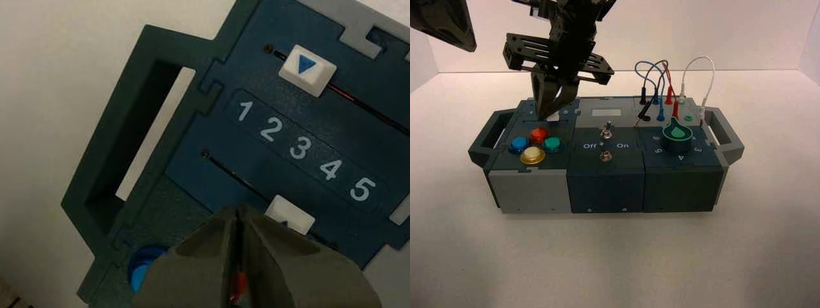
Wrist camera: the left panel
> Based on this photo, what's the distance between the surface at (223, 75) and the small pale square bottom slider at (292, 213)?
6.8 cm
> How far is the small pale square bottom slider at (292, 213) from where the picture was taken?
14.0 cm
> Estimate how far the surface at (136, 207) lies from the surface at (68, 248) in the physical scene.
18.1 cm
> Of the two, the surface at (26, 139) and the surface at (223, 75), which one is farther back?
the surface at (26, 139)
> From the camera, how far is the surface at (136, 207)?
17.9 cm
